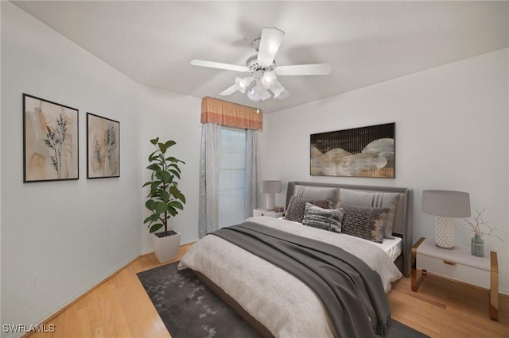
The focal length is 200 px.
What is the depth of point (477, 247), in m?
1.95
